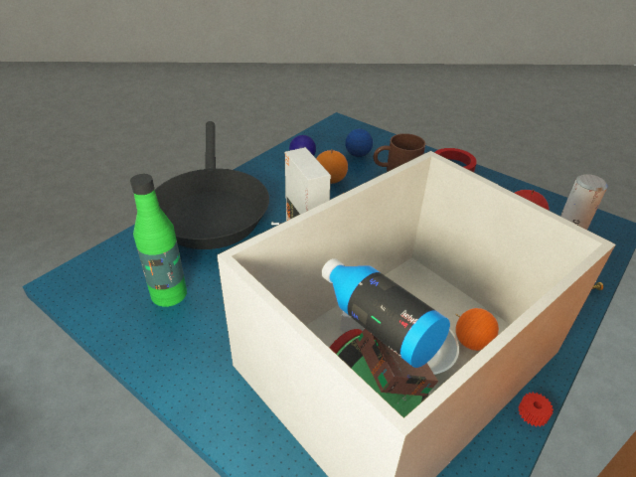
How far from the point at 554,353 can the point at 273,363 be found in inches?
17.25

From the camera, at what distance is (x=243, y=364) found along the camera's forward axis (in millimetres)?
692

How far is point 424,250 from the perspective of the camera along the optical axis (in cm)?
89.1

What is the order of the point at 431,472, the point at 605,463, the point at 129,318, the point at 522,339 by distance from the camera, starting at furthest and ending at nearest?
the point at 605,463 > the point at 129,318 > the point at 431,472 > the point at 522,339

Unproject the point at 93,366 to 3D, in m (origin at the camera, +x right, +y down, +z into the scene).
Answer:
(-0.822, 0.469, 1.814)

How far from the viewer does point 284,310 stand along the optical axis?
0.529 m

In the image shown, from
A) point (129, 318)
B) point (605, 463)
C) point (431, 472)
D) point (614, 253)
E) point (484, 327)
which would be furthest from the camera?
point (605, 463)

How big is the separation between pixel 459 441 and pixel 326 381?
219 millimetres

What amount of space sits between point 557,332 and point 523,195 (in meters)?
0.367

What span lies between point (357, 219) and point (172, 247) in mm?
287

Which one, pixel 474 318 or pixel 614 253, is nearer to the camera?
pixel 474 318

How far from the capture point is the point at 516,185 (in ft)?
3.703

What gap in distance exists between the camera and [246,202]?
3.435 ft

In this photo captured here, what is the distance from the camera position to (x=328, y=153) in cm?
108.2

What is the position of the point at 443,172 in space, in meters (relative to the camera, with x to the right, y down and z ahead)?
(0.199, -0.104, 0.781)

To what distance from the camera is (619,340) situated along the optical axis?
77.31 inches

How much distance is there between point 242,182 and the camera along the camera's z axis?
3.478 ft

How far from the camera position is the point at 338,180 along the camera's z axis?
42.99 inches

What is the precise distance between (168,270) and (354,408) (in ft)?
1.374

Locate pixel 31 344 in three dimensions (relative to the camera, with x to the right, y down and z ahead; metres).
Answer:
(-1.092, 0.403, 1.882)

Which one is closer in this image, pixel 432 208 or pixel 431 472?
pixel 431 472

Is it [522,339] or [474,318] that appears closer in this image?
[522,339]

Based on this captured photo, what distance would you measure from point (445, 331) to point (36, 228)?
7.887 ft
